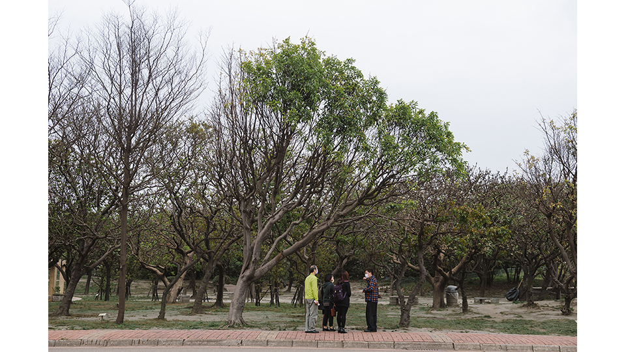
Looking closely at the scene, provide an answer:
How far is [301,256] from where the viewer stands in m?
19.5

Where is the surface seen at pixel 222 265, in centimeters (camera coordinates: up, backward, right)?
(-462, -2384, -469)

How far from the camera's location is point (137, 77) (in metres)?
14.0

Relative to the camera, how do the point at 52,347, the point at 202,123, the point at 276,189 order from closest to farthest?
1. the point at 52,347
2. the point at 276,189
3. the point at 202,123

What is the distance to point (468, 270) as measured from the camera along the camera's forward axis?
30641mm

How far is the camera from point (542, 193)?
48.2ft

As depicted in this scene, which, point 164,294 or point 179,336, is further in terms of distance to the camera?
point 164,294

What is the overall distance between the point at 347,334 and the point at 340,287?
116 centimetres

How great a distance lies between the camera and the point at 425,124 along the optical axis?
13.4m

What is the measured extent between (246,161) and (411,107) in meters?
5.30

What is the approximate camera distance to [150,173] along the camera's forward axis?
51.0 ft

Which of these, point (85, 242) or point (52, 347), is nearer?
point (52, 347)

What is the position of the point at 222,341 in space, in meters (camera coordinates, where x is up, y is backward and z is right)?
(-3.77, -10.52, -2.05)

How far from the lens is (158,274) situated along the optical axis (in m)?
20.0

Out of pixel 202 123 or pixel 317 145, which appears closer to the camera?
pixel 317 145

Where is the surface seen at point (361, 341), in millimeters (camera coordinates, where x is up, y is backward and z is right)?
(-3741, -10430, 1095)

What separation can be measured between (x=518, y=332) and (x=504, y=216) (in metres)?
6.41

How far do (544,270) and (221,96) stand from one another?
2538cm

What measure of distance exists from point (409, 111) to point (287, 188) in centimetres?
569

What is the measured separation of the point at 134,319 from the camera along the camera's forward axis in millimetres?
16531

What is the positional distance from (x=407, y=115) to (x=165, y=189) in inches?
352

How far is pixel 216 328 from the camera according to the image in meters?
12.8

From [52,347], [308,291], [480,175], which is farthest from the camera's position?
[480,175]
